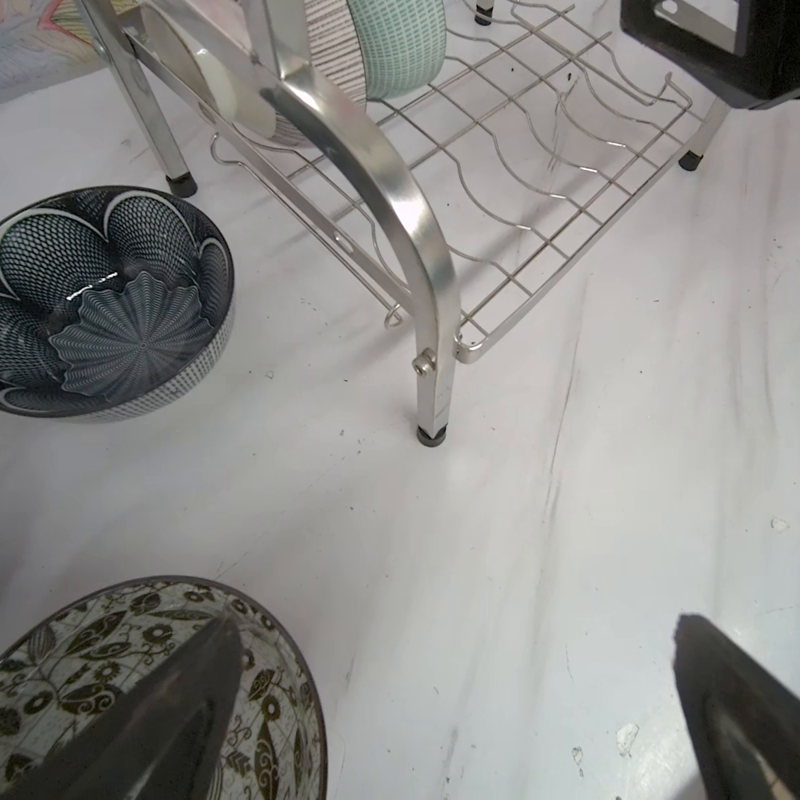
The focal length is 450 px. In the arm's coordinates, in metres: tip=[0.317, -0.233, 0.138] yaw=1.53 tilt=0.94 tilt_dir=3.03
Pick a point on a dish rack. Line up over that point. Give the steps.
Dish rack: pixel (467, 181)
Going straight down, the gripper lands at: (427, 639)
Offset right in the picture ≈ 0.023 m
Offset up in the picture ≈ 0.280 m
Picture right, in the arm's axes = (cos(yaw), sin(yaw)) = (cos(1.53), sin(1.53)) = (0.041, 0.999)
Picture up, in the arm's axes = (-sin(yaw), cos(yaw)) = (-0.999, 0.041)
Move = offset right × picture right + offset up × picture up = 0.023 × (0.041, 0.999) + 0.280 × (-0.999, 0.041) = (-0.279, 0.034) m
New position = tip + move = (0.317, -0.233) + (-0.279, 0.034) = (0.038, -0.199) m
Length of the move = √((-0.279)² + 0.034²) = 0.281 m
Lined up before moving (within 0.02 m)? 0.281 ≥ 0.02, so no
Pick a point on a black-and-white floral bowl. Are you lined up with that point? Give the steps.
Black-and-white floral bowl: pixel (85, 304)
Going straight down, the gripper lands at: (427, 639)
Offset right in the picture ≈ -0.183 m
Offset up in the picture ≈ 0.147 m
Picture right, in the arm's axes = (cos(yaw), sin(yaw)) = (cos(1.53), sin(1.53)) = (0.041, 0.999)
Picture up, in the arm's axes = (-sin(yaw), cos(yaw)) = (-0.999, 0.041)
Move = offset right × picture right + offset up × picture up = -0.183 × (0.041, 0.999) + 0.147 × (-0.999, 0.041) = (-0.154, -0.177) m
New position = tip + move = (0.317, -0.233) + (-0.154, -0.177) = (0.163, -0.410) m
Length of the move = √((-0.154)² + (-0.177)²) = 0.235 m
Lined up (within 0.02 m)? 0.235 ≥ 0.02, so no
